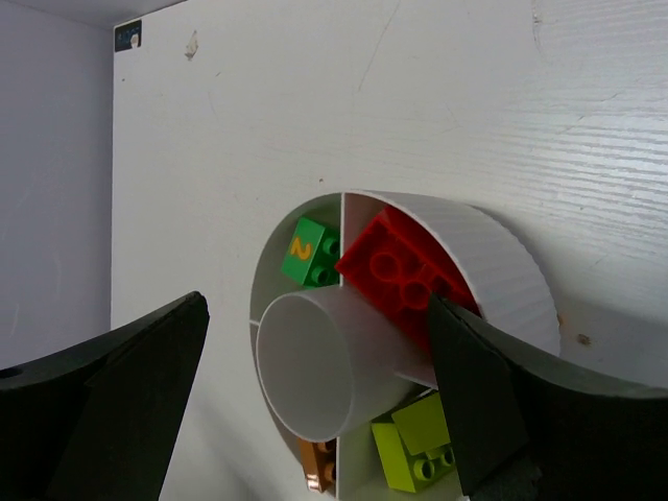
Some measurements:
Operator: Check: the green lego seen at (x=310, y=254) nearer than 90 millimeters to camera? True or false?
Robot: false
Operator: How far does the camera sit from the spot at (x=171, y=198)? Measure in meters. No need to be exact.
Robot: It's 0.52 meters away.
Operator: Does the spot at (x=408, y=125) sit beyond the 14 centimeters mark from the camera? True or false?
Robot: true
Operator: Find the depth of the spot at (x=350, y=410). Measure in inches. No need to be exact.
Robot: 6 inches or so.
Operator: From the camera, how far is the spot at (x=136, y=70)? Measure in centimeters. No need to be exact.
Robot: Estimated at 58 centimeters.
